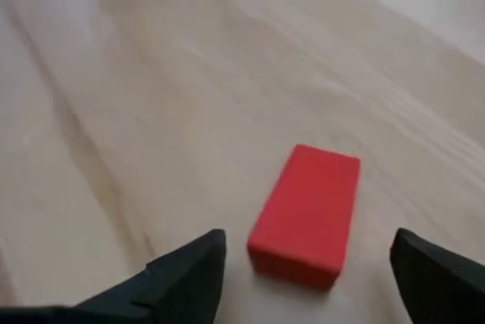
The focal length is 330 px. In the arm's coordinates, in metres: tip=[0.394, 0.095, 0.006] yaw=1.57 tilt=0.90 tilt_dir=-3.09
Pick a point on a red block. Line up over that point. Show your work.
Red block: pixel (304, 212)
Where the gripper would land: (313, 240)
Offset right in the image: about -0.003 m
Offset up in the image: about 0.009 m
Image right, in the arm's axes = (cos(yaw), sin(yaw)) = (cos(1.57), sin(1.57)) = (0.001, 1.000)
Image up, in the arm's axes = (-sin(yaw), cos(yaw)) = (-1.000, 0.001)
Move = offset right * image right + offset up * image up = -0.003 * (0.001, 1.000) + 0.009 * (-1.000, 0.001) = (-0.009, -0.003) m
New position = tip + move = (0.394, 0.095) + (-0.009, -0.003) = (0.385, 0.092) m
Distance to move = sqrt((-0.009)^2 + (-0.003)^2) = 0.009 m
Already lined up (within 0.02 m)? 0.009 < 0.02, so yes
